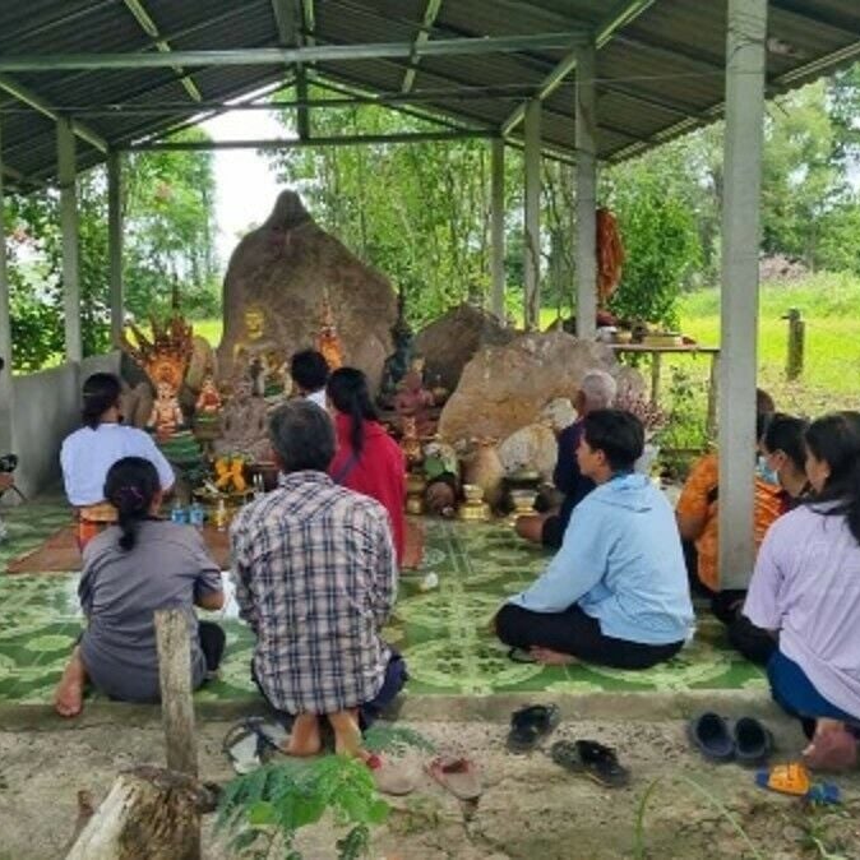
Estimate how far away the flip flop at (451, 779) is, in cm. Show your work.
Endpoints: (434, 758), (481, 795)
Real span ≈ 18.4 cm
Apparent span = √((481 − 434)² + (795 − 758)²) = 60 px
Focal length ≈ 1120 px
Distance = focal length × real span ÷ apparent span = 1120 × 18.4 ÷ 60 = 343.5 cm
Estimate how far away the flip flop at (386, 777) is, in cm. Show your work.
Endpoints: (366, 754), (412, 791)
Real span ≈ 17.8 cm
Apparent span = √((412 − 366)² + (791 − 754)²) = 59 px
Distance = focal length × real span ÷ apparent span = 1120 × 17.8 ÷ 59 = 337.9 cm
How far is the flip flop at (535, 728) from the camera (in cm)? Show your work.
Endpoints: (509, 723), (557, 723)
Real span ≈ 16.2 cm
Apparent span = 557 − 509 = 48 px
Distance = focal length × real span ÷ apparent span = 1120 × 16.2 ÷ 48 = 378.0 cm
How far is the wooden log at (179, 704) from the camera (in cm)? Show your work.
Endpoints: (173, 608), (185, 777)
Real span ≈ 36.3 cm
Apparent span = √((185 − 173)² + (777 − 608)²) = 169 px
Distance = focal length × real span ÷ apparent span = 1120 × 36.3 ÷ 169 = 240.6 cm
